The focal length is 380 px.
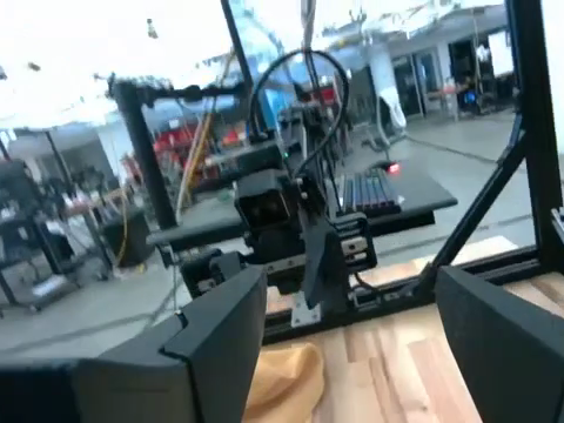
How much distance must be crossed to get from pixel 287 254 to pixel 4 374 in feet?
1.118

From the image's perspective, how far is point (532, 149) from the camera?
21.51 inches

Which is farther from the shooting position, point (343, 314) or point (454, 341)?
point (343, 314)

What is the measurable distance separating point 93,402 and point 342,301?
59.7cm

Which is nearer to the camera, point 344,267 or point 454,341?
point 454,341

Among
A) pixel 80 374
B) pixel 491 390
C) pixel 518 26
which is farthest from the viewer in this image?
pixel 518 26

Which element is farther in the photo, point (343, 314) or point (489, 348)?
point (343, 314)

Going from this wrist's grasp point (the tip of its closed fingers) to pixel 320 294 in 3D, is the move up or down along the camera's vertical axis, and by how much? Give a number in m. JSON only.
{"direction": "down", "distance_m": 0.049}

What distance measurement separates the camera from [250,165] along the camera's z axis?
1.336ft

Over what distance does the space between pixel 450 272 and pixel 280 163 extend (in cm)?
32.5

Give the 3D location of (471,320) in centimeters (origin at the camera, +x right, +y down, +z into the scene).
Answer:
(4.3, 2.5, 8.2)

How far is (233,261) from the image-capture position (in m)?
0.364

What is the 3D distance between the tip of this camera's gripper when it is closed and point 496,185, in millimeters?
559

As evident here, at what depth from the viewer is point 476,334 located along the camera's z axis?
0.080m

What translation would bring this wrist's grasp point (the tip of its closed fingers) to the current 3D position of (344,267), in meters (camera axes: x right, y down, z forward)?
(0.041, 0.035, 0.260)

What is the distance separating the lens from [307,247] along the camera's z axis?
34.9cm

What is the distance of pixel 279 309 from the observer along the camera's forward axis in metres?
0.699

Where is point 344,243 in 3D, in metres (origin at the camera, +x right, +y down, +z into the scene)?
(0.063, 0.032, 0.374)

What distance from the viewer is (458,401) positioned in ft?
1.356

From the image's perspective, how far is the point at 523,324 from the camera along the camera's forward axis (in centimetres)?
6.5

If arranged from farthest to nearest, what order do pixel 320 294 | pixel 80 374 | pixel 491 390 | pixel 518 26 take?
pixel 518 26 > pixel 320 294 > pixel 491 390 > pixel 80 374

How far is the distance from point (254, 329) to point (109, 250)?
4.276m

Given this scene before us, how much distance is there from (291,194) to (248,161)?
0.070m

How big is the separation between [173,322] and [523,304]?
0.229 feet

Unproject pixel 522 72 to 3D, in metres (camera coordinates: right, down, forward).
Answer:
(0.348, -0.202, 0.518)

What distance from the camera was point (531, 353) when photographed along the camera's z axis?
0.062 meters

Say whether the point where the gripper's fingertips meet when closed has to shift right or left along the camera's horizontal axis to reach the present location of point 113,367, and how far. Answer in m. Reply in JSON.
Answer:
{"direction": "left", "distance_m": 0.039}
